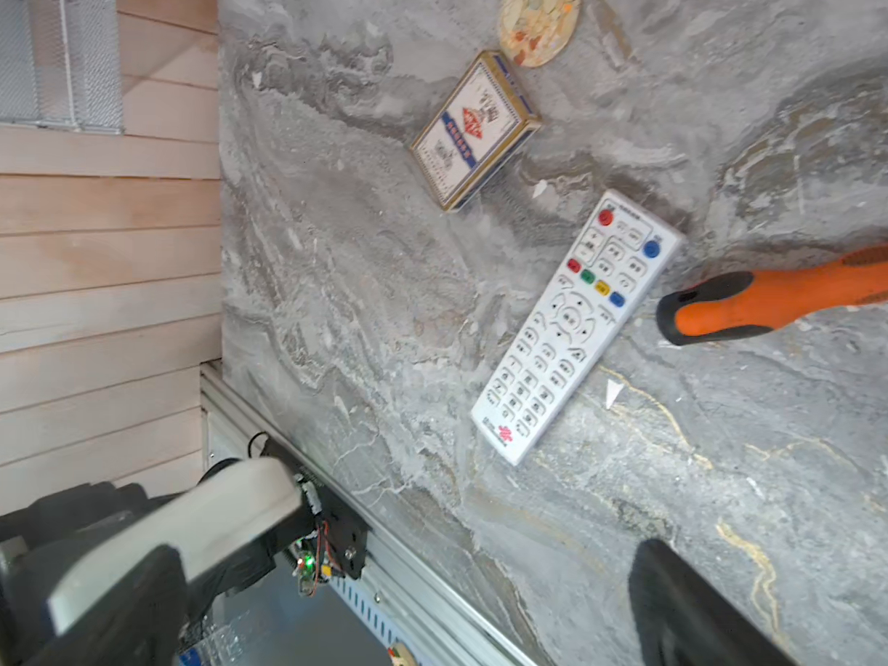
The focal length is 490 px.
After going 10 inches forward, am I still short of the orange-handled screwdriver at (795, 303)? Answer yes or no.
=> No
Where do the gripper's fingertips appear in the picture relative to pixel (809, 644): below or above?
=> Above
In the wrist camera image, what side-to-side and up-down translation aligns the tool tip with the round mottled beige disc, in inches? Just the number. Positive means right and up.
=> 3.5, 3.9
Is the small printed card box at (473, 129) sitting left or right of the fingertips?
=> right
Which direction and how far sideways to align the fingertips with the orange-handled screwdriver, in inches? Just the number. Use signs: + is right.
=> 7.1
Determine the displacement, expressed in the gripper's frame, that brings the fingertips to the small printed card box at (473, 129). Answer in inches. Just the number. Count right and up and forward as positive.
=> 2.1, 1.2, 11.3
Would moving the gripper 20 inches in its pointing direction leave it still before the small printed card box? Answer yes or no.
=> No
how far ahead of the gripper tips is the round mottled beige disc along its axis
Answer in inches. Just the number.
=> 11.2
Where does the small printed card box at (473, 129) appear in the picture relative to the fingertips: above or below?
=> Above
